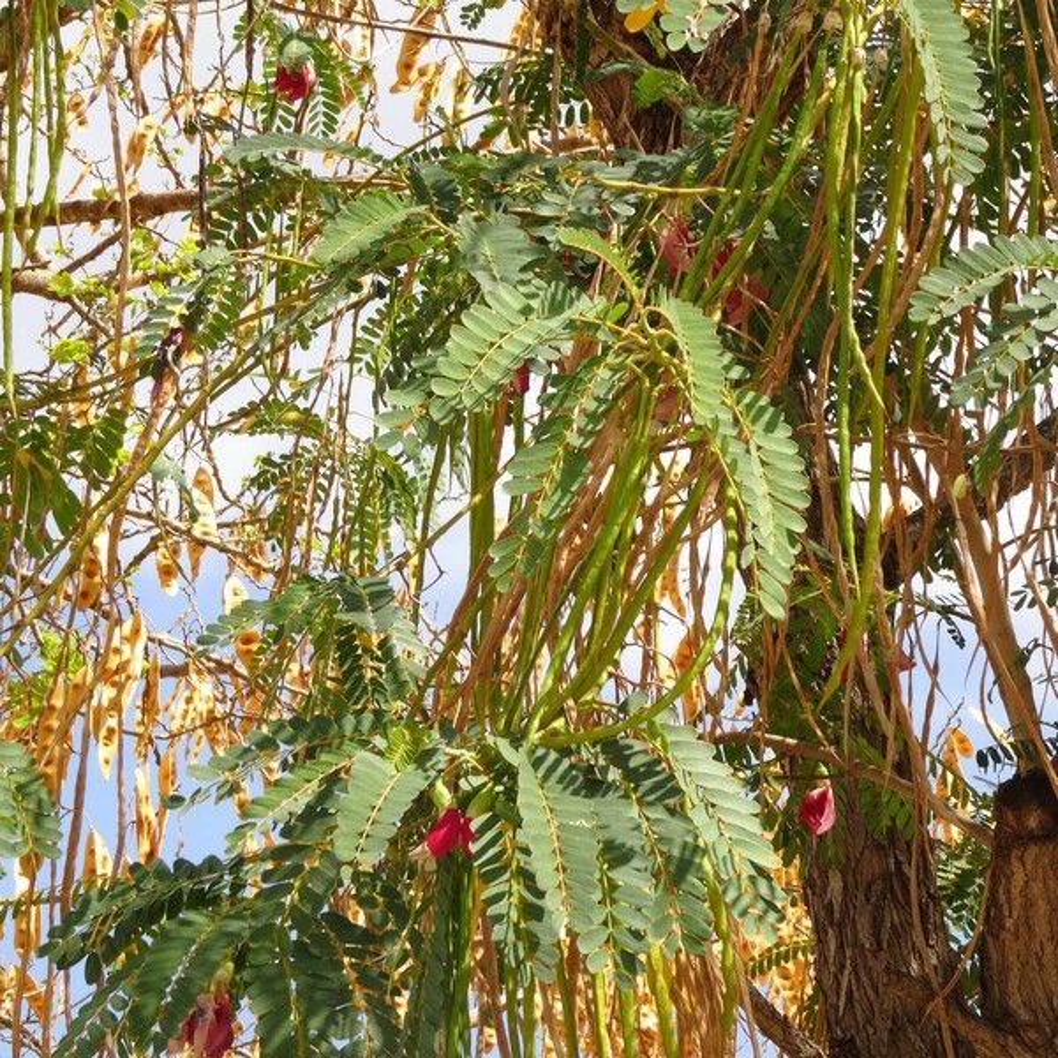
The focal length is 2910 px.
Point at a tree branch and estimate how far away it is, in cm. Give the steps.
Position in the image: (110, 208)
Edge pixels: (20, 219), (196, 198)
Size in pixels = sqrt((196 - 20)^2 + (219 - 198)^2) = 177 px
Physical size ≈ 21.3 cm
Distance from the camera = focal length * physical size / size in pixels = 2910 * 21.3 / 177 = 350.2 cm
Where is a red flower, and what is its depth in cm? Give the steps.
Position in the image: (207, 1028)
Edge pixels: (186, 1053), (230, 997)
Size in pixels = sqrt((230 - 186)^2 + (1053 - 997)^2) = 71 px
Physical size ≈ 5.2 cm
Distance from the camera = focal length * physical size / size in pixels = 2910 * 5.2 / 71 = 213.1 cm
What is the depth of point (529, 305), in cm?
213.0
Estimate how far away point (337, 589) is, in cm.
238.7
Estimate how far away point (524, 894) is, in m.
2.054
